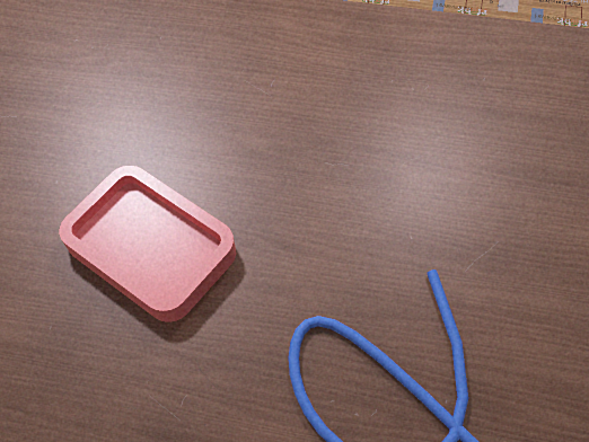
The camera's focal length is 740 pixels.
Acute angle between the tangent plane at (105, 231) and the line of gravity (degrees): 90°
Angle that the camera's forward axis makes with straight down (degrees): 31°
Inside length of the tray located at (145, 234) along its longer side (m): 0.080 m
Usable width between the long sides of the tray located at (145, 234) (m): 0.052 m
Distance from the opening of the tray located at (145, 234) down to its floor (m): 0.009 m
